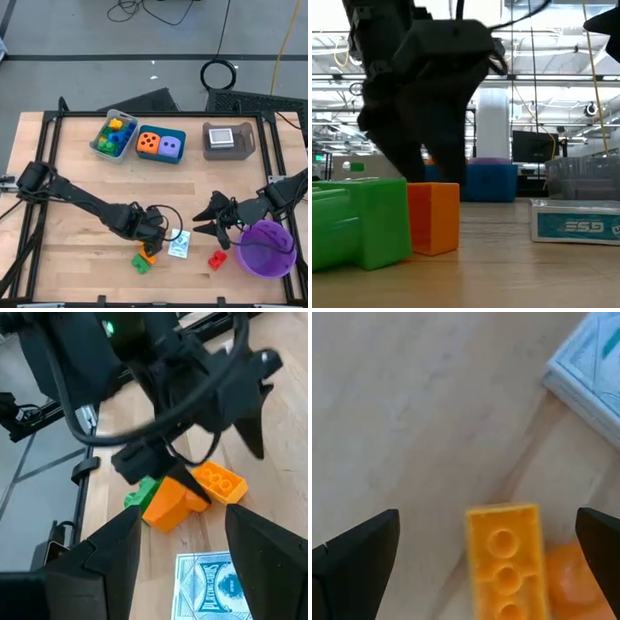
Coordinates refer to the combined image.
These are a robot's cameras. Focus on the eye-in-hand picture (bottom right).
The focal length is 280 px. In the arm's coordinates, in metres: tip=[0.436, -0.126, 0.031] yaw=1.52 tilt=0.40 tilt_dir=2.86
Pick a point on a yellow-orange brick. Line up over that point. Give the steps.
Yellow-orange brick: pixel (505, 560)
Going straight down, the gripper lands at: (481, 513)
Offset right in the image: about 0.011 m
Offset up in the image: about -0.020 m
Image right, in the arm's axes = (cos(yaw), sin(yaw)) = (cos(1.52), sin(1.52)) = (0.051, 0.999)
Image up, in the arm's axes = (-sin(yaw), cos(yaw)) = (-0.999, 0.051)
Move = offset right * image right + offset up * image up = 0.011 * (0.051, 0.999) + (-0.020) * (-0.999, 0.051) = (0.021, 0.010) m
New position = tip + move = (0.436, -0.126) + (0.021, 0.010) = (0.457, -0.116) m
Distance to move = sqrt(0.021^2 + 0.010^2) = 0.023 m
Already lined up (within 0.02 m)? 0.023 >= 0.02, so no
